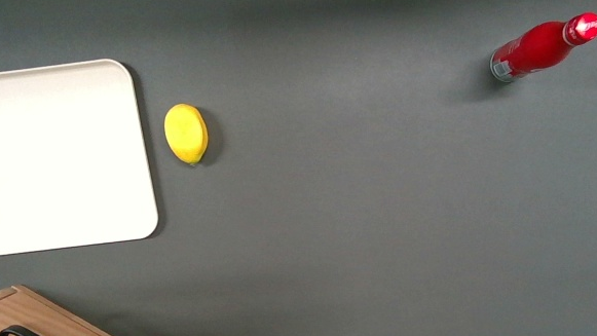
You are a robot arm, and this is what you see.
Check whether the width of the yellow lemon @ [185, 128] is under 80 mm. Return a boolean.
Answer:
True
